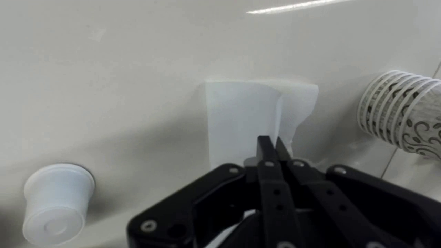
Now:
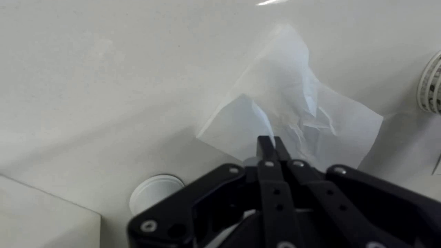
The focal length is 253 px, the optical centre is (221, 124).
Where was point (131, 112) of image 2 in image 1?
[28, 90]
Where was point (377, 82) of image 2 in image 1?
[315, 96]
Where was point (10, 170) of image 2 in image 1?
out of view
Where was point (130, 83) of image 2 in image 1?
[28, 57]
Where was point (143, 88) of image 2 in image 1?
[45, 66]
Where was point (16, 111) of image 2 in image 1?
out of view
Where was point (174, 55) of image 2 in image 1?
[83, 34]
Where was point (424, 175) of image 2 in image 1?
hidden
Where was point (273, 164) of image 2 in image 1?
on the gripper
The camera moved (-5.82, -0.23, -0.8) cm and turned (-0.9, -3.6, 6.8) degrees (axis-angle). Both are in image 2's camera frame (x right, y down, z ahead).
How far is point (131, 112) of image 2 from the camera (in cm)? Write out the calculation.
In image 1: (28, 90)
Lens distortion: small
Corrected for the turn = (28, 90) rotated by (0.9, 3.6, -6.8) degrees = (49, 109)
Parallax in x = 49 - 131 = -82 px
Pixels from centre = 49 - 221 = -172 px
Depth = (focal length * move right - pixels from centre * move ahead) / parallax = (253 * (-5.82) - (-172) * (-0.8)) / (-82) = (-1472.46 - 137.6) / (-82) = -1610.06 / (-82) = 19.6 cm
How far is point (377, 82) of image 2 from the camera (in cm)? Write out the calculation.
In image 1: (315, 96)
Lens distortion: small
Corrected for the turn = (315, 96) rotated by (0.9, 3.6, -6.8) degrees = (329, 79)
Parallax in x = 329 - 377 = -48 px
Pixels from centre = 329 - 221 = 108 px
Depth = (focal length * move right - pixels from centre * move ahead) / parallax = (253 * (-5.82) - 108 * (-0.8)) / (-48) = (-1472.46 - (-86.4)) / (-48) = -1386.06 / (-48) = 28.9 cm
